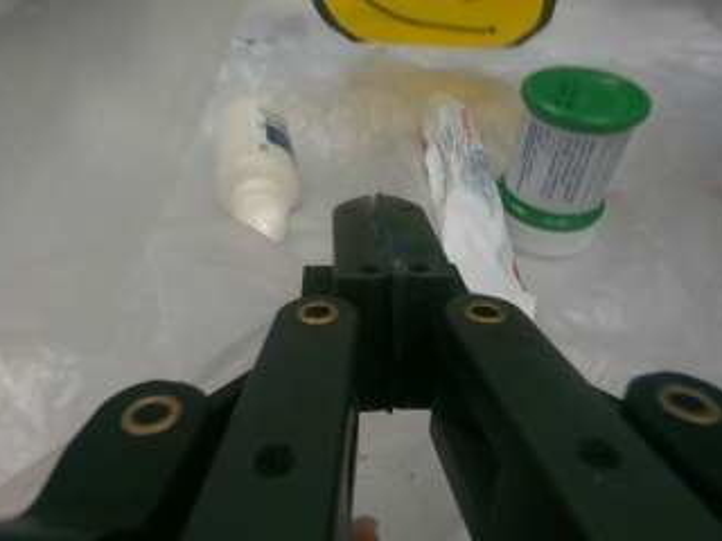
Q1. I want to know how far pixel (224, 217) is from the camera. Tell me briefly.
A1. 18.5 centimetres or so.

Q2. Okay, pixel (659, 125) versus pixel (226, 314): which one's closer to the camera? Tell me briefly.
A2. Pixel (226, 314).

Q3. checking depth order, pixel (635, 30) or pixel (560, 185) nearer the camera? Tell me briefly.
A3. Going with pixel (560, 185).

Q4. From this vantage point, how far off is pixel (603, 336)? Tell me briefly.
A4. 15.4 centimetres.

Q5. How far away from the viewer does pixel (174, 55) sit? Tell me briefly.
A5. Looks like 26.4 centimetres.

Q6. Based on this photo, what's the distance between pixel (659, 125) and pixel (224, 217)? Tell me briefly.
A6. Approximately 20.6 centimetres.

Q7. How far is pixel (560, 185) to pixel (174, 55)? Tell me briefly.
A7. They're about 21.4 centimetres apart.

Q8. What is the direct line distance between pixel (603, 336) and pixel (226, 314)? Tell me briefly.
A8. My estimate is 11.9 centimetres.

